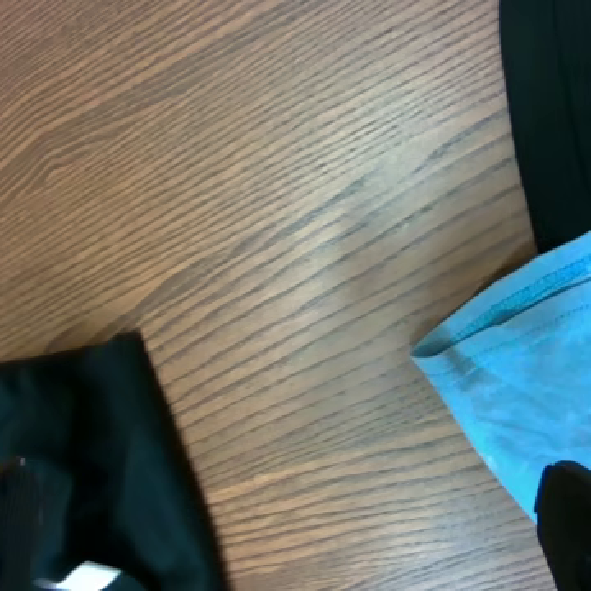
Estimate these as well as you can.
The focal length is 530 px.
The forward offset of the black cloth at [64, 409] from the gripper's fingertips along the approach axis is 18 centimetres.
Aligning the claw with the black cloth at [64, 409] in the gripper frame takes 13 centimetres to the left and 12 centimetres down.
